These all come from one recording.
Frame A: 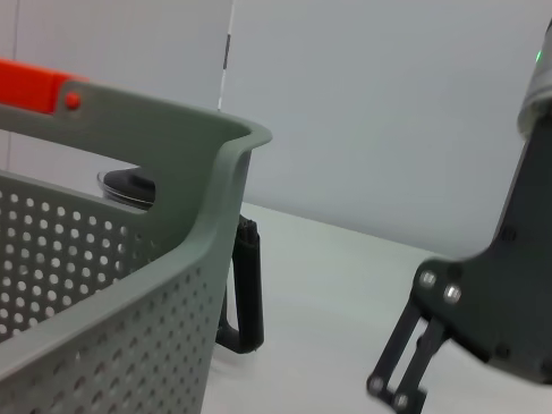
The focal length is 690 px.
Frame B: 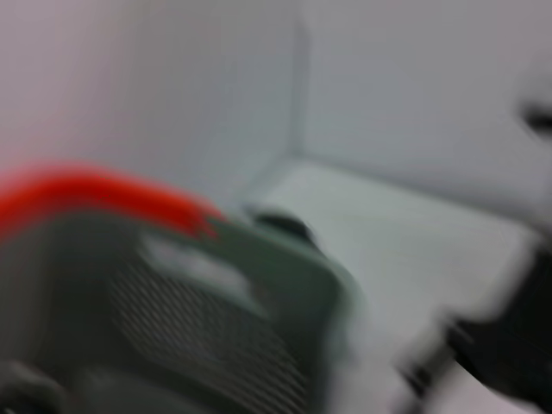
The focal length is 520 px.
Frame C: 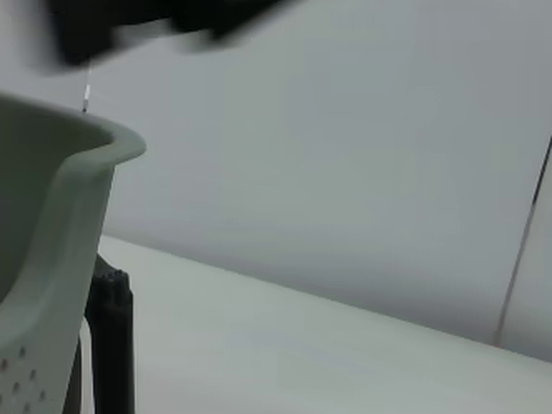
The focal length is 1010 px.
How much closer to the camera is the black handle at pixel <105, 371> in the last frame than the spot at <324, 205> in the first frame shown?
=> 17 inches.
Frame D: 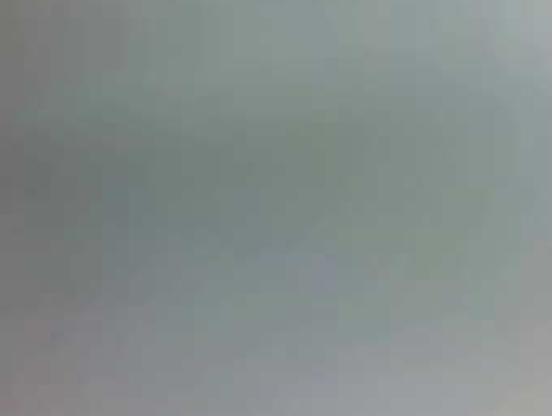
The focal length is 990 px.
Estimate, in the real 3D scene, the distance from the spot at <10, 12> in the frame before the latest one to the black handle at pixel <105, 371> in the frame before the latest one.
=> Around 16 inches.
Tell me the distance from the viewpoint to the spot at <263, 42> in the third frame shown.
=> Around 32 inches.
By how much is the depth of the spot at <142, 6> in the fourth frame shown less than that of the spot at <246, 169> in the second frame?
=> 17 inches.
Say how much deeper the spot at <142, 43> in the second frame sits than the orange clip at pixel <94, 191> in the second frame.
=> Around 3 inches.
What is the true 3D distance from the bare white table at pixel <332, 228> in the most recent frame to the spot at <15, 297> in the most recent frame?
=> Around 3 inches.
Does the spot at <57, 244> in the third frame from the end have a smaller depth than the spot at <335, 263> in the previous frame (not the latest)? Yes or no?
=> Yes.
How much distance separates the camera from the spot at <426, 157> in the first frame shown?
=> Around 32 inches.
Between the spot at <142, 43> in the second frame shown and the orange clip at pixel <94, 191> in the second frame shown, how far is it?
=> Around 6 inches.
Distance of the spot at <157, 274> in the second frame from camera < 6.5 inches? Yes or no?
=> No.
